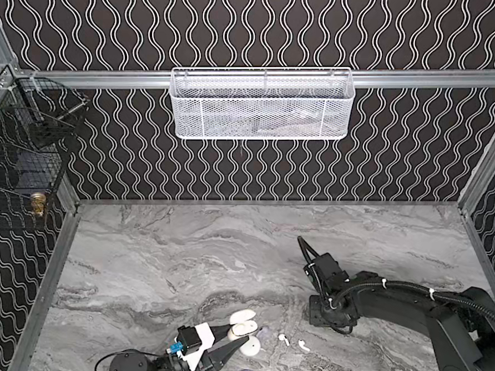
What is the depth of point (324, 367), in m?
0.92
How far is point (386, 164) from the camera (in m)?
1.17
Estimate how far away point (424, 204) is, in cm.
124.3
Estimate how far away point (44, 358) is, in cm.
93.1
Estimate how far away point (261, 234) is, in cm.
115.4
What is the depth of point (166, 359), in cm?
67.8
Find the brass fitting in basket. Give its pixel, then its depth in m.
(38, 198), 0.833 m
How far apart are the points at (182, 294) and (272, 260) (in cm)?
25.3
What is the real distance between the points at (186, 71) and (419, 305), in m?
0.72
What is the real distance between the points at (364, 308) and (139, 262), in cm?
63.5
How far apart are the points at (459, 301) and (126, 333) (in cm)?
71.1
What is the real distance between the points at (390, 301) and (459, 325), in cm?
11.8
